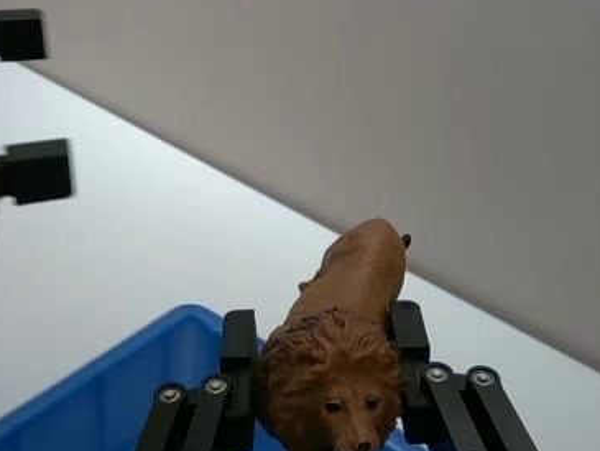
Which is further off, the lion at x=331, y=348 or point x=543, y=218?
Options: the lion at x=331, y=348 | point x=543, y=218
point x=543, y=218
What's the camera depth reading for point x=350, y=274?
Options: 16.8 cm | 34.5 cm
16.8 cm
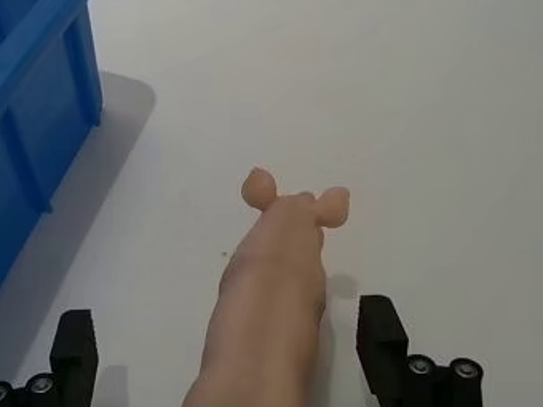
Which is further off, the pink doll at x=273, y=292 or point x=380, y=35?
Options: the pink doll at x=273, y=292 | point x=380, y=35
point x=380, y=35
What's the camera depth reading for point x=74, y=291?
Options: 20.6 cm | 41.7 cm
20.6 cm
